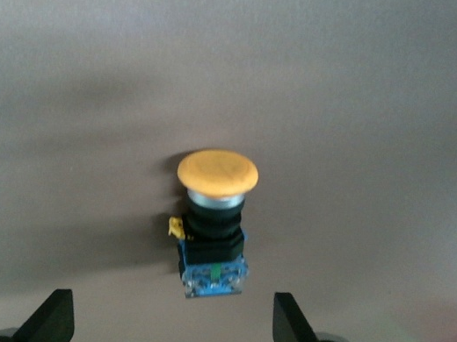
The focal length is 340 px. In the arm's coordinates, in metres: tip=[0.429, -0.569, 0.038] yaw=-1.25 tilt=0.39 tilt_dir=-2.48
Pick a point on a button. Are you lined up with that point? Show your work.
Button: pixel (215, 223)
Where the gripper would land: (167, 254)
Error right in the image ≈ 0.023 m
Error up in the image ≈ 0.038 m
Image right, in the arm's axes = (cos(yaw), sin(yaw)) = (cos(-1.25), sin(-1.25)) = (0.315, -0.949)
Image up, in the arm's axes = (-sin(yaw), cos(yaw)) = (0.949, 0.315)
Move = error right · image right + error up · image up = 0.023 · (0.315, -0.949) + 0.038 · (0.949, 0.315) = (0.043, -0.010) m
New position = tip + move = (0.429, -0.569) + (0.043, -0.010) = (0.472, -0.579) m
Distance to move = √(0.043² + (-0.010)²) = 0.044 m
Lined up (within 0.02 m)? 0.044 ≥ 0.02, so no
